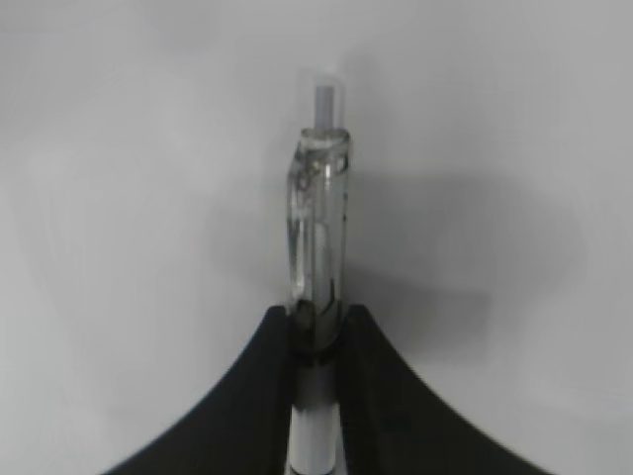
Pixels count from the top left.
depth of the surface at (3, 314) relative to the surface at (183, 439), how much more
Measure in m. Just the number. 0.063
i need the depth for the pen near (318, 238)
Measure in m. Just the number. 0.100
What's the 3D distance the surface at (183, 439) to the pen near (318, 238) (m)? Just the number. 0.047
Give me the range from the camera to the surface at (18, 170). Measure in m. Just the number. 0.118
